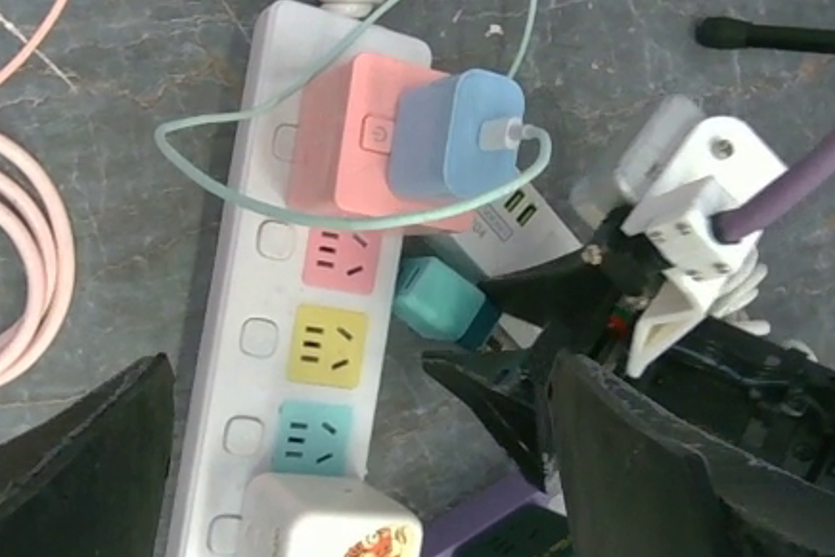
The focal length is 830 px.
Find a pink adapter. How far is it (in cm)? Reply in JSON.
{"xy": [345, 136], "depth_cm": 30.1}
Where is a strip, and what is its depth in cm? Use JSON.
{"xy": [221, 387], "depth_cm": 34.5}
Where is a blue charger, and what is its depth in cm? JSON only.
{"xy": [460, 136], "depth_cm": 26.9}
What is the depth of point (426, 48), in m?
0.379
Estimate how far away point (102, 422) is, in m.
0.109
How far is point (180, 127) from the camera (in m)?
0.350
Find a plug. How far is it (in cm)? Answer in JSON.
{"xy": [445, 303], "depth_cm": 37.6}
